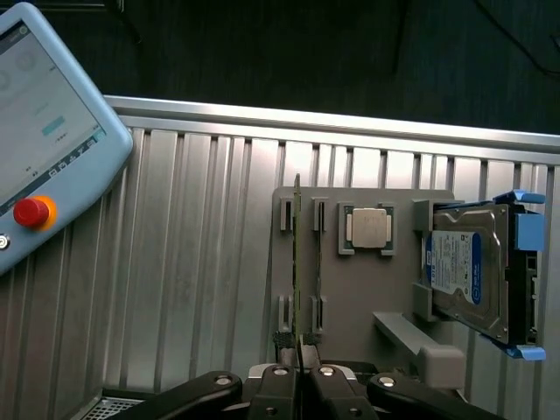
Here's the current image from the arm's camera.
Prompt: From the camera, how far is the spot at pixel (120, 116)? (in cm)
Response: 40.5 cm

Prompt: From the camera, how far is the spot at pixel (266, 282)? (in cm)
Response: 39.6 cm

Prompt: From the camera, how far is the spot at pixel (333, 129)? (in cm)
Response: 40.8 cm

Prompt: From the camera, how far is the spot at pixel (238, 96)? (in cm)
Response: 126.5 cm

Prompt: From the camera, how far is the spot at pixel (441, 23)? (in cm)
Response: 130.9 cm

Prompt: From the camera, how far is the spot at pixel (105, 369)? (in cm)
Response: 39.3 cm

